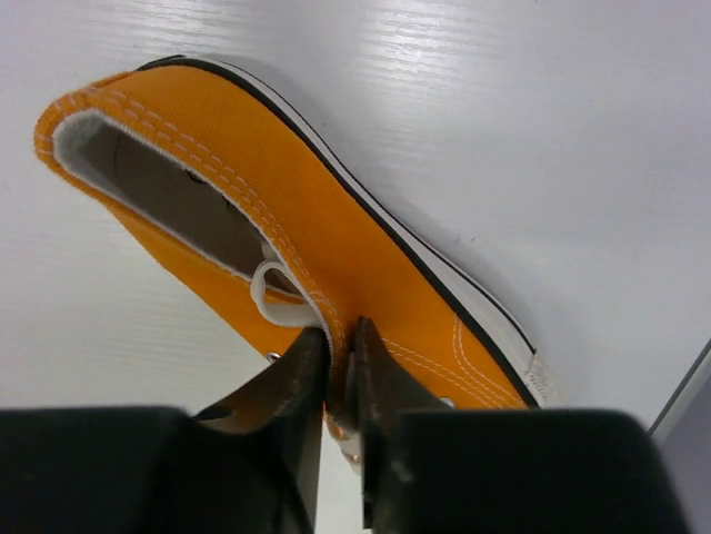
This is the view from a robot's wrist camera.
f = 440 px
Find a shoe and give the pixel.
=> column 367, row 250
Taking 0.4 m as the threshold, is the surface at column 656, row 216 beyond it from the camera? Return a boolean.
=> false
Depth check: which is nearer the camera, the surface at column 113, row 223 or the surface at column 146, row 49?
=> surface at column 146, row 49
